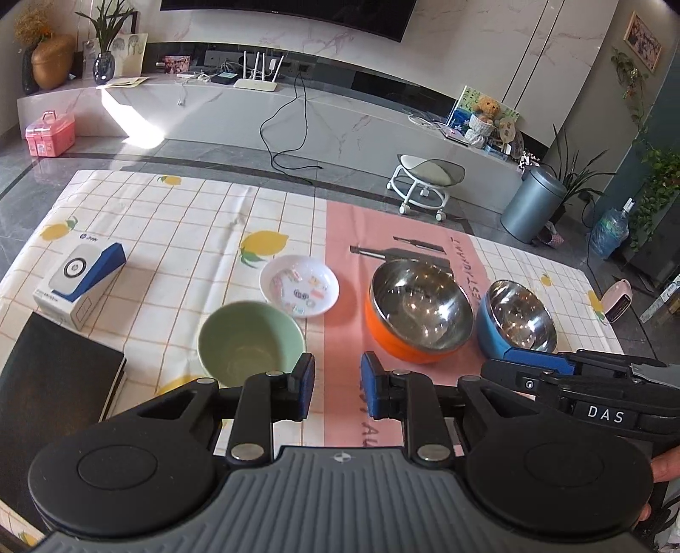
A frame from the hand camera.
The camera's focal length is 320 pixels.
[request] What's the additional depth of the surface at 254,65 compared with the surface at 446,249?
A) 7 inches
B) 11 inches
C) 18 inches
D) 28 inches
[reply] D
[request] farther from camera: the surface at 71,231 or the surface at 121,192?
A) the surface at 71,231
B) the surface at 121,192
[reply] B
[request] Give the 3D distance separating the surface at 289,35 and the surface at 383,150.
A) 17 inches
B) 31 inches
[reply] B
[request] Would you say the surface at 383,150 or the surface at 283,407 is farther from the camera?
A) the surface at 383,150
B) the surface at 283,407
[reply] A
[request] How far back from the lens is the surface at 289,35?
A) 47 inches
B) 75 inches
[reply] A
[request] How far is the surface at 71,231 located from the surface at 121,192?
A) 5 inches
B) 2 inches
[reply] A
[request] Can you measure the surface at 283,407 to the surface at 446,249?
A) 12 inches
B) 20 inches
[reply] B
